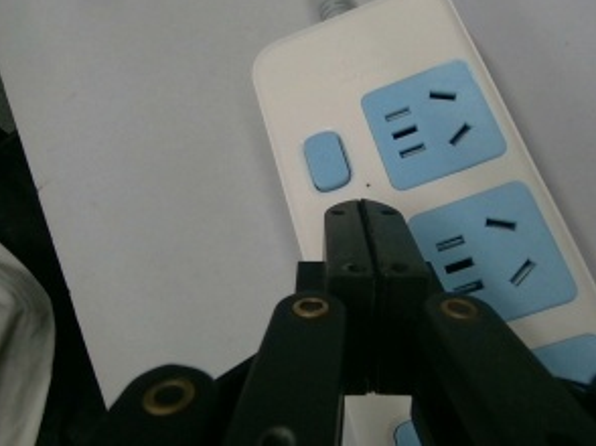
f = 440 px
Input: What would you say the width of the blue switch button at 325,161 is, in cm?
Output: 1.2 centimetres.
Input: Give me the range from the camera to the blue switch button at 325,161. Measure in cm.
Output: 13.5 centimetres.
